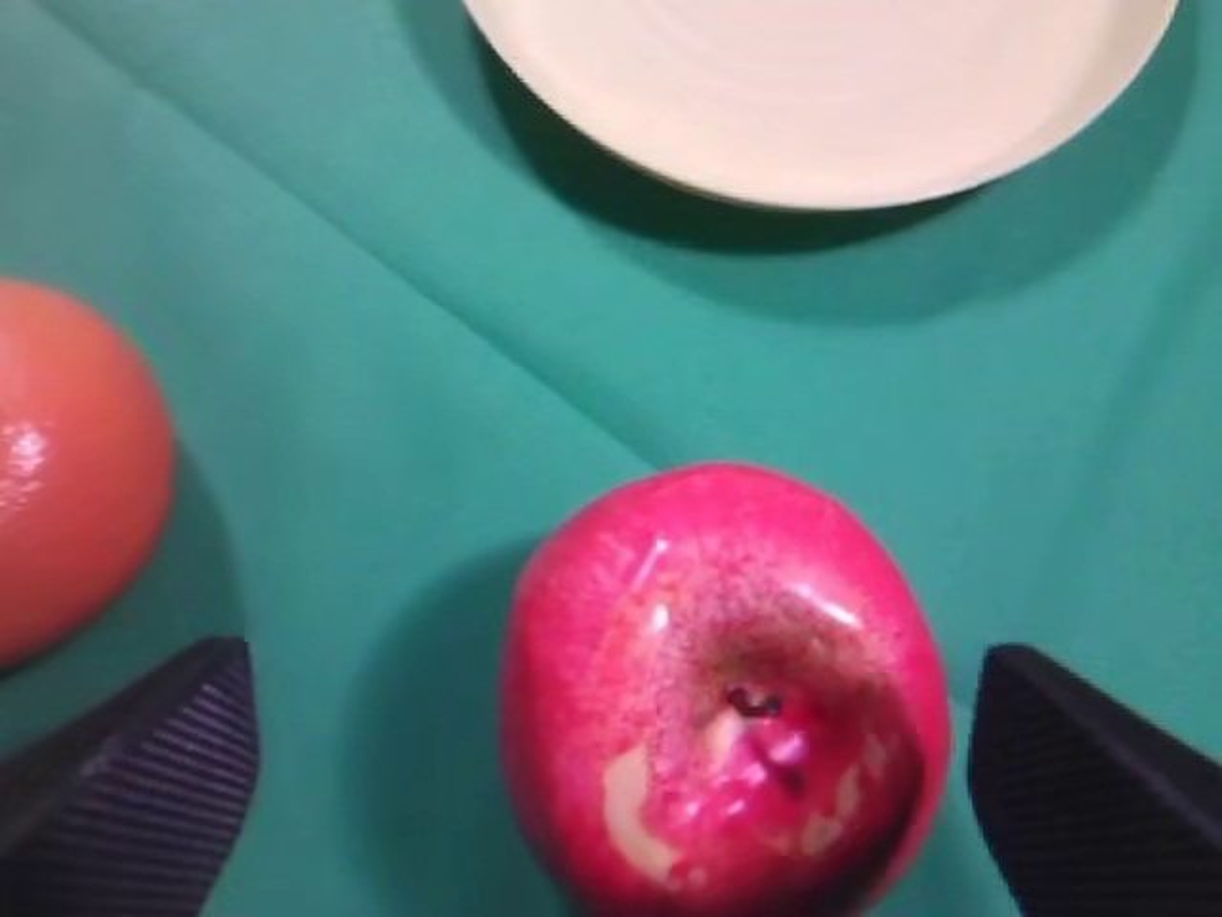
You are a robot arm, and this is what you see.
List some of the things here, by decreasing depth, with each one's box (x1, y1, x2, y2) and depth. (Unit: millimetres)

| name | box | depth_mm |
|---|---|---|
| white plate | [466, 0, 1176, 208] | 228 |
| red tomato | [0, 281, 176, 665] | 167 |
| pink apple | [502, 464, 951, 917] | 137 |

